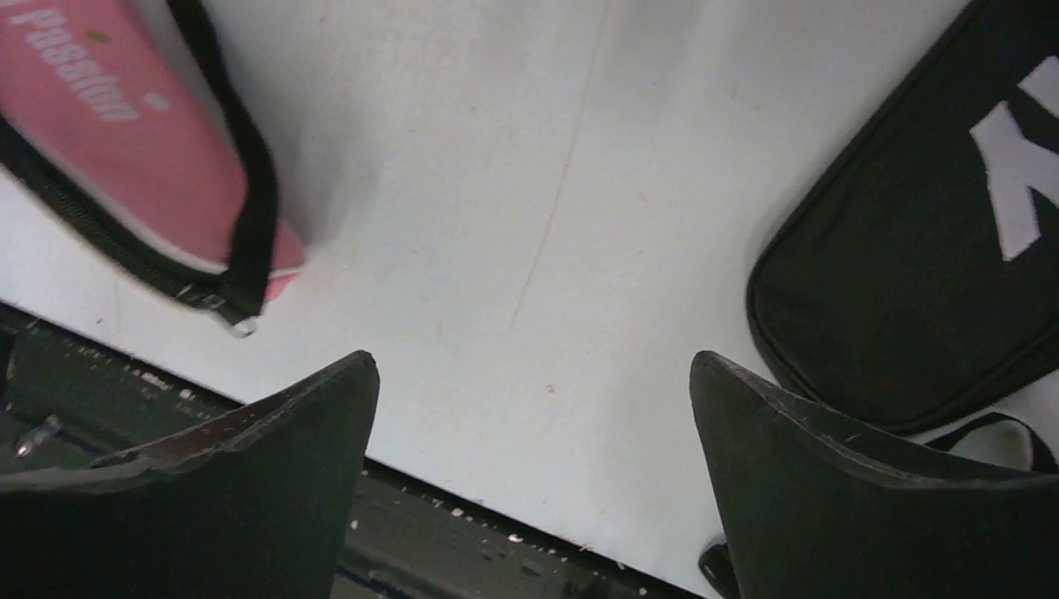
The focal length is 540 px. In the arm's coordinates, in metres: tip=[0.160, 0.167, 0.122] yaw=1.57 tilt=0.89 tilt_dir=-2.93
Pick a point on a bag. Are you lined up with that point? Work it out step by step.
Bag: pixel (115, 149)
Where the gripper would land, going straight down: (593, 331)
Gap right in the image: about -0.174 m
Gap up in the image: about 0.077 m
Image right, in the arm's axes = (cos(yaw), sin(yaw)) = (cos(1.57), sin(1.57)) = (0.001, 1.000)
Image up, in the arm's axes = (-sin(yaw), cos(yaw)) = (-1.000, 0.001)
Move = gap right * image right + gap up * image up = -0.174 * (0.001, 1.000) + 0.077 * (-1.000, 0.001) = (-0.077, -0.174) m
Goal = tip + move = (0.160, 0.167) + (-0.077, -0.174) = (0.083, -0.007) m
Length of the move = sqrt((-0.077)^2 + (-0.174)^2) = 0.190 m
Lined up (within 0.02 m)? 0.190 >= 0.02, so no
